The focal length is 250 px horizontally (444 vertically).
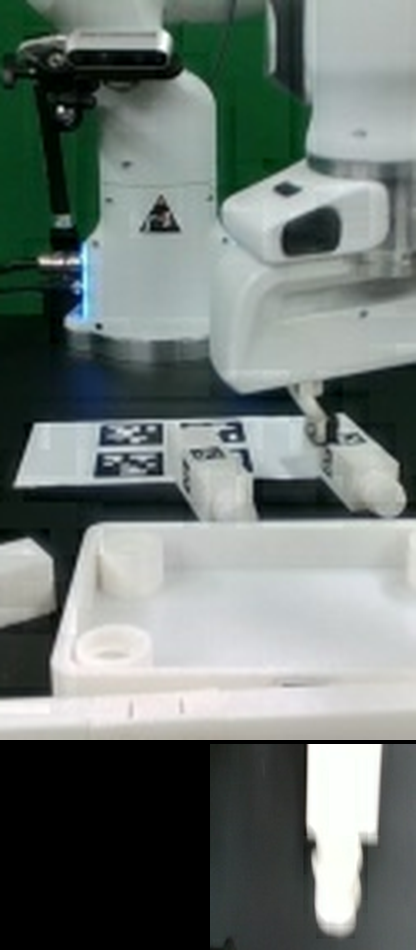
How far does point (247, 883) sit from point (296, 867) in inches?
1.04

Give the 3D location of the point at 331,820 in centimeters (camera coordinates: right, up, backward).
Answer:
(0.8, 0.6, -10.9)

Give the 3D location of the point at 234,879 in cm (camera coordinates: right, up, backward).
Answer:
(-4.2, -1.0, -14.1)

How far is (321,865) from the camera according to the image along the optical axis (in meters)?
0.109

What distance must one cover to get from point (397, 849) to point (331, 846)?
50 millimetres

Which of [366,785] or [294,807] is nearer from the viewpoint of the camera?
[366,785]

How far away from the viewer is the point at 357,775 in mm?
106

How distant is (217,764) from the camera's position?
0.436 feet

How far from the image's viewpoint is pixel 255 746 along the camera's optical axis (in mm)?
132

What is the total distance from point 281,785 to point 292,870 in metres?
0.027

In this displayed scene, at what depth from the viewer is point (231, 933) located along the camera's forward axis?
14.5 cm

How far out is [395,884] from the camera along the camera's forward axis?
0.143 meters

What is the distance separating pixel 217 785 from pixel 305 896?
5.7 centimetres

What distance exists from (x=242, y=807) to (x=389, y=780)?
78 mm

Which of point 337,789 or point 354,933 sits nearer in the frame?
point 337,789

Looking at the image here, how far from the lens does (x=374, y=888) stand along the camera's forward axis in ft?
0.469

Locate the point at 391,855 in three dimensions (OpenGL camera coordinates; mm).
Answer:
(44, -3, -140)

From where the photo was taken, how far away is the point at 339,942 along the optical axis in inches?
5.80

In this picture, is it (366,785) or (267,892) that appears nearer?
(366,785)

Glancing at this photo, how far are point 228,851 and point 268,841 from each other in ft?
0.070

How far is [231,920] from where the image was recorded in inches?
5.69
